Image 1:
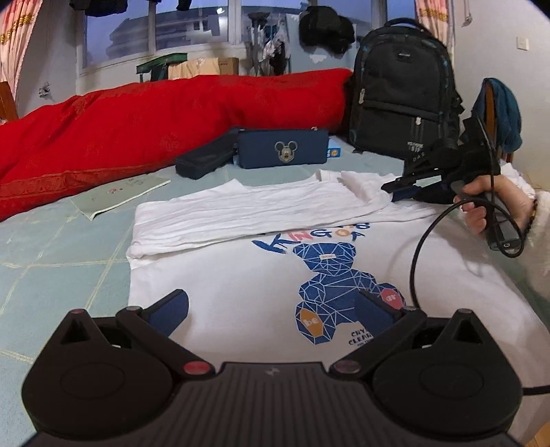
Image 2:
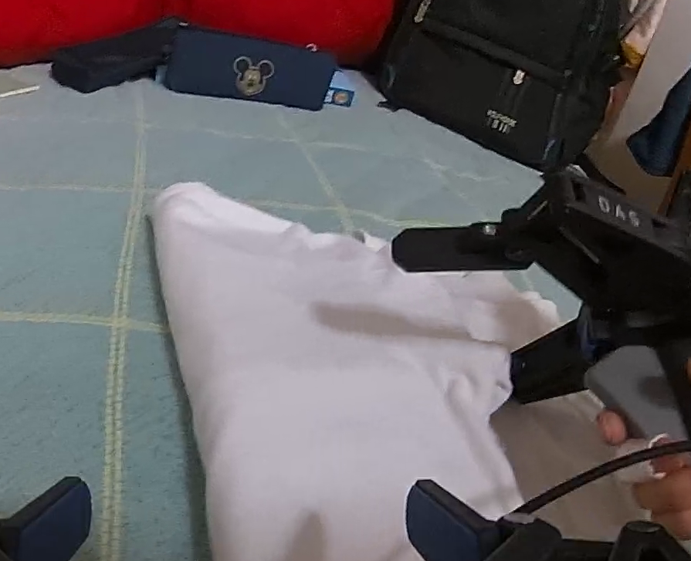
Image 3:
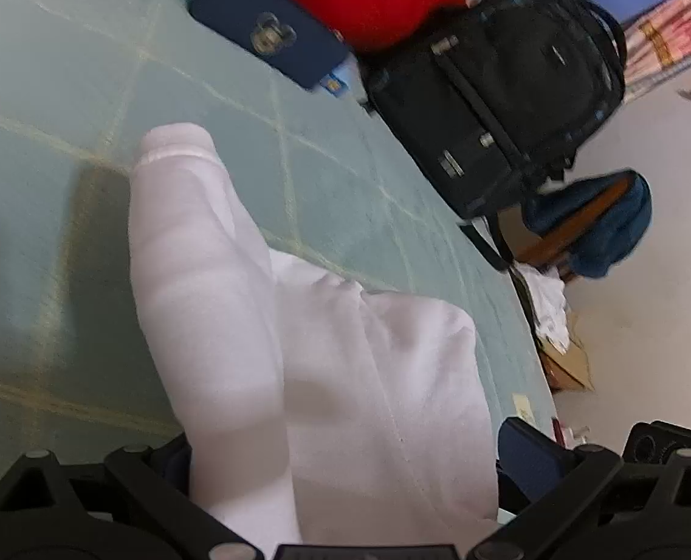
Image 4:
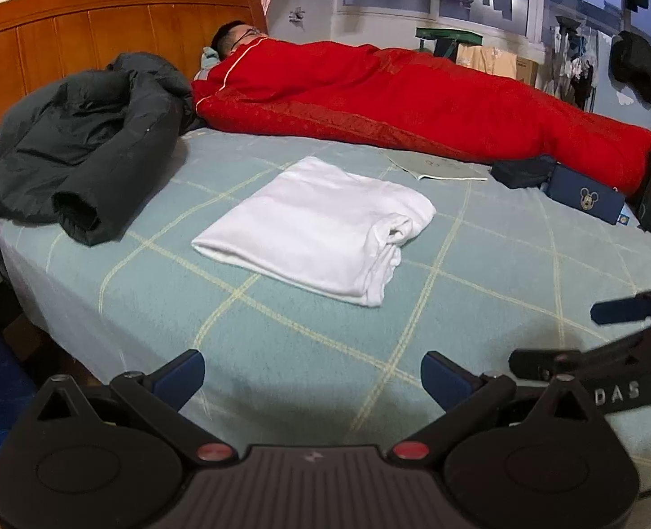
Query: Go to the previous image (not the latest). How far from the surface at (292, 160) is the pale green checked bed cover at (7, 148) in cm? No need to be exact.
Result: The Euclidean distance from the pale green checked bed cover at (7, 148) to the surface at (292, 160) measures 26 cm.
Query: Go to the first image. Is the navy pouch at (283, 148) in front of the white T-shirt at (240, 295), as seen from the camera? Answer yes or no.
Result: no
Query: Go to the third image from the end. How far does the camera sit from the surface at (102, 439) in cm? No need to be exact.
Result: The surface at (102, 439) appears at a camera distance of 22 cm.
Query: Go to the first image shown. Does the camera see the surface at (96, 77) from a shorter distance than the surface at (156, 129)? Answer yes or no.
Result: no
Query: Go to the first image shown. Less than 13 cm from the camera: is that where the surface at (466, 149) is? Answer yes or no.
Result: no
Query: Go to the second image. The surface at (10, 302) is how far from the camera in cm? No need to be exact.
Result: The surface at (10, 302) lies at roughly 27 cm from the camera.
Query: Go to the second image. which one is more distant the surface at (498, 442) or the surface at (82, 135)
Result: Comparing the surface at (498, 442) with the surface at (82, 135), the object at greater depth is the surface at (82, 135).
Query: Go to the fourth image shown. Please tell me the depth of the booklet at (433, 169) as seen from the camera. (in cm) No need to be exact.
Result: The camera is separated from the booklet at (433, 169) by 65 cm.
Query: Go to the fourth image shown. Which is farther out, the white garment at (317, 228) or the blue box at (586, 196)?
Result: Between the white garment at (317, 228) and the blue box at (586, 196), the greater distance from the camera belongs to the blue box.
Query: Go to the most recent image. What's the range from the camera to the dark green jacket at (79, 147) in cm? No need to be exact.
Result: The z-distance from the camera to the dark green jacket at (79, 147) is 46 cm.
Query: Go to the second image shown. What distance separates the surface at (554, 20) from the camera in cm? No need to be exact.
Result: Relative to the camera, the surface at (554, 20) sits at a depth of 74 cm.
